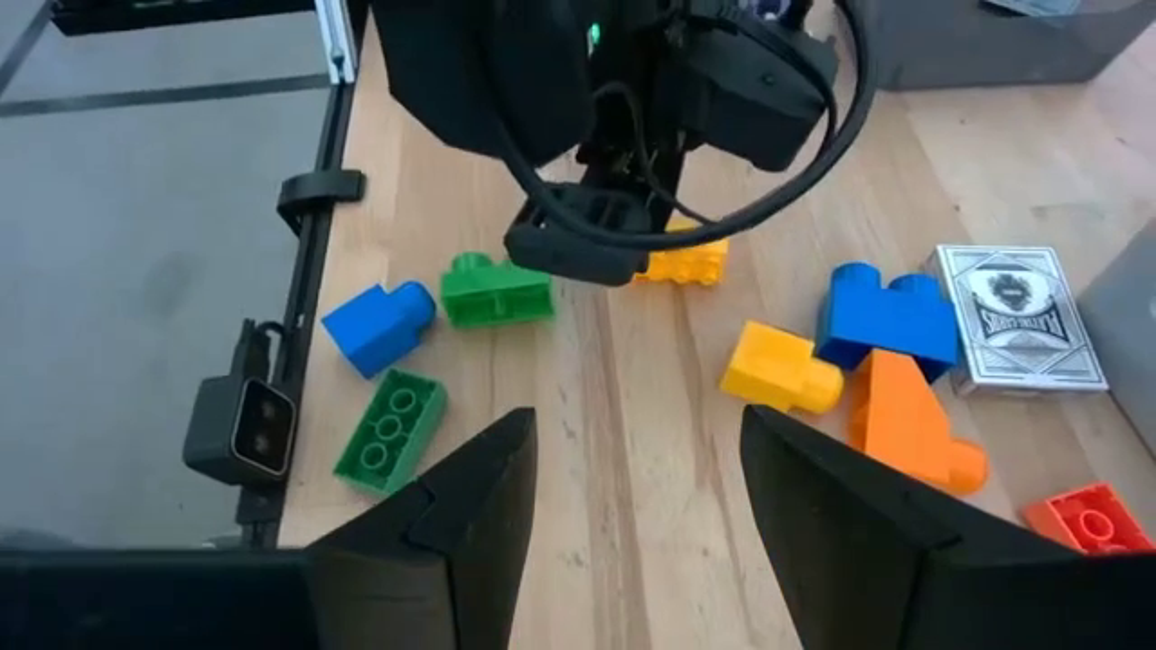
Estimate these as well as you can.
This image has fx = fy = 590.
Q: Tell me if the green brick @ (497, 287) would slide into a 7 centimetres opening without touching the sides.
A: Yes.
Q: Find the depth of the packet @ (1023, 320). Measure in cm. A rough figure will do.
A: 32
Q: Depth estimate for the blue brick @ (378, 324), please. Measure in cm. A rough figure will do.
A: 32
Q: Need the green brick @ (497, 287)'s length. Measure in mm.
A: 63
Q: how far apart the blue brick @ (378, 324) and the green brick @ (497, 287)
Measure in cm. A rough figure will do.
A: 7
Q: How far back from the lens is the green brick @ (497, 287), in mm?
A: 331
